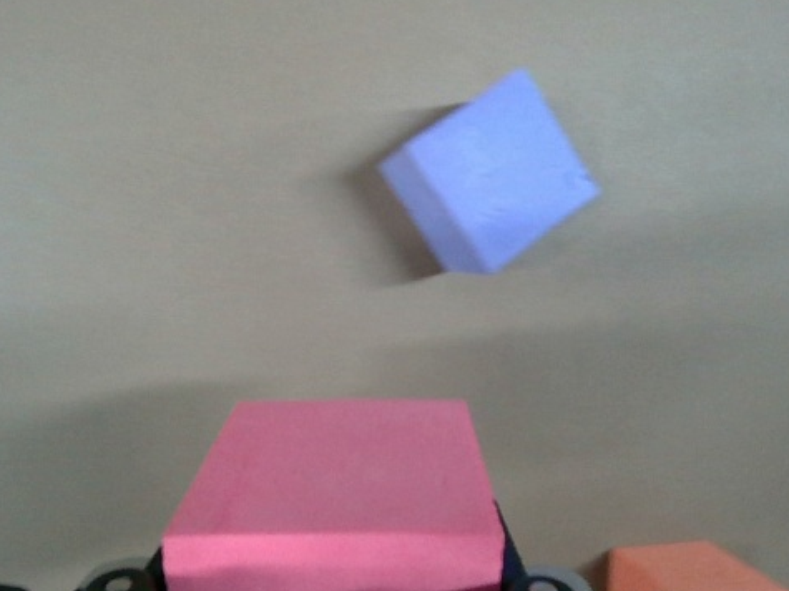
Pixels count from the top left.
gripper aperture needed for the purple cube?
For the purple cube, the width is 8.0cm.

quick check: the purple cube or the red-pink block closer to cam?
Of the purple cube and the red-pink block, the one in front from the camera's view is the red-pink block.

